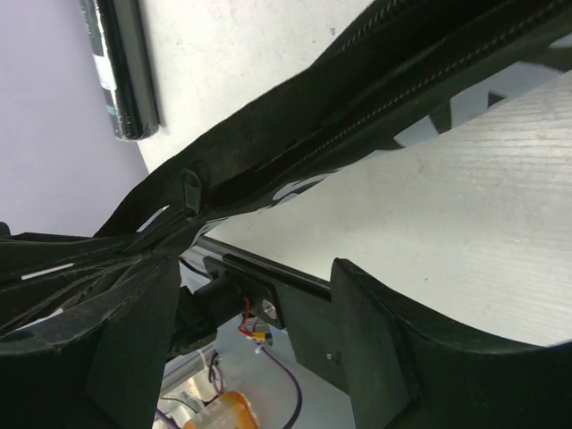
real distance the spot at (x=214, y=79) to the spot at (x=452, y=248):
11 in
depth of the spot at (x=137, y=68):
19 in
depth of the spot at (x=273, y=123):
5 in
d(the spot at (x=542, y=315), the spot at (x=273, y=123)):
8 in
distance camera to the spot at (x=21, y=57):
23 in
